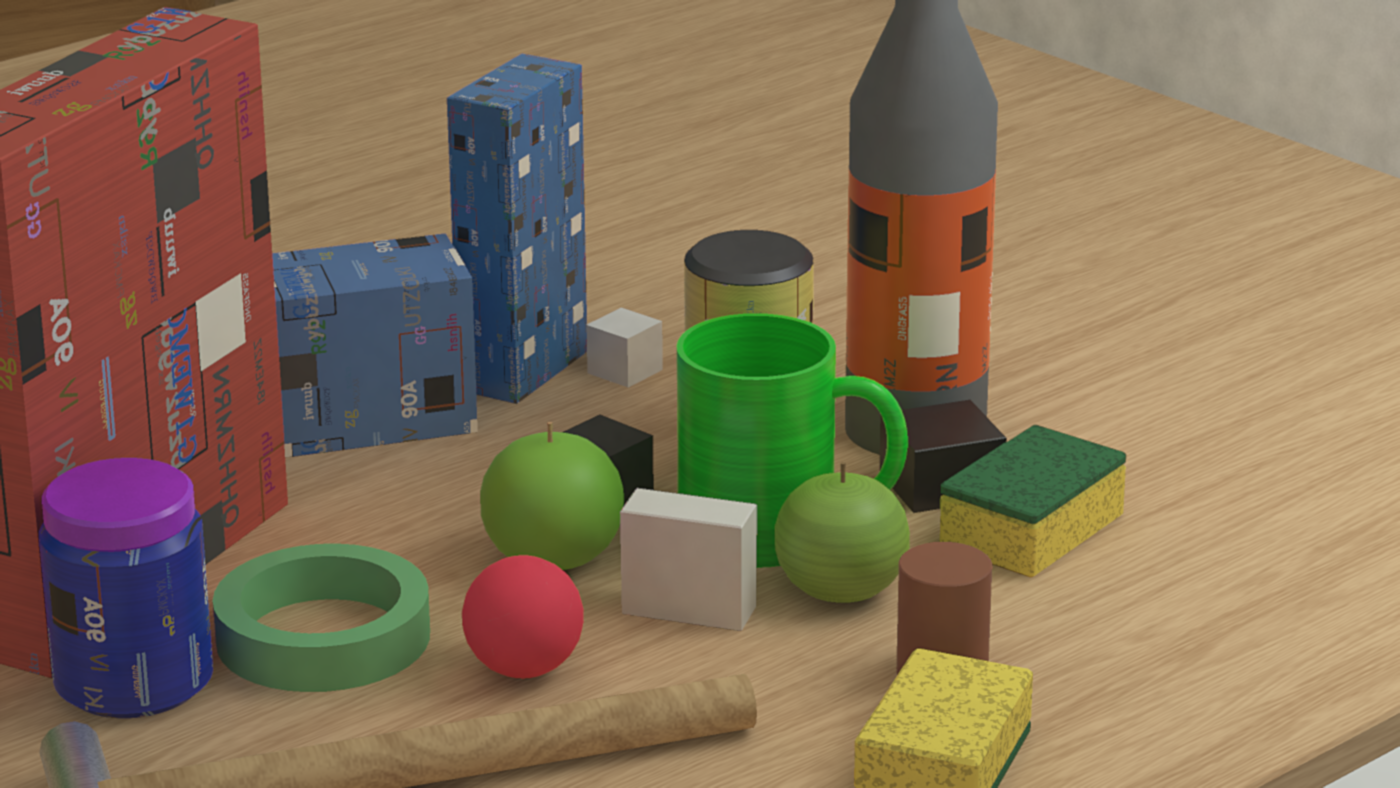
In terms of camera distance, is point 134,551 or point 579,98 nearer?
point 134,551

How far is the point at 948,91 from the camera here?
1.726 meters

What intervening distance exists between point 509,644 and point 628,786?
98mm

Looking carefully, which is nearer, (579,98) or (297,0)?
(579,98)

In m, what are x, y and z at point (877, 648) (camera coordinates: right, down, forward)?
(0.084, 0.120, 1.626)

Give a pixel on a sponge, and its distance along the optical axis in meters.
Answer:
[1034,498], 1.686 meters

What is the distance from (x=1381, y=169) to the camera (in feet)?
7.118

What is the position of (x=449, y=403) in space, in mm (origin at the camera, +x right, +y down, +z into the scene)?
(-133, 5, 1825)

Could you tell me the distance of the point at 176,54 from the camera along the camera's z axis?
1.610 m

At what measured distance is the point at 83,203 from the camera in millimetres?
1552

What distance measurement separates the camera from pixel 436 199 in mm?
2136

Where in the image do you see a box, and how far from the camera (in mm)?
(688, 559), 1632 mm

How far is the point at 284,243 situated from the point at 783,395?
0.514 m

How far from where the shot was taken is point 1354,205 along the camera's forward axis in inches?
83.47

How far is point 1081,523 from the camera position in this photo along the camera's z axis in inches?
67.36

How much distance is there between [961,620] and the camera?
1.570 metres

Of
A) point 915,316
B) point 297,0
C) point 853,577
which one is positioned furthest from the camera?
point 297,0

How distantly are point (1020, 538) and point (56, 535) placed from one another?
18.40 inches

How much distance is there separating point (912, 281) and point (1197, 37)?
22.46 inches
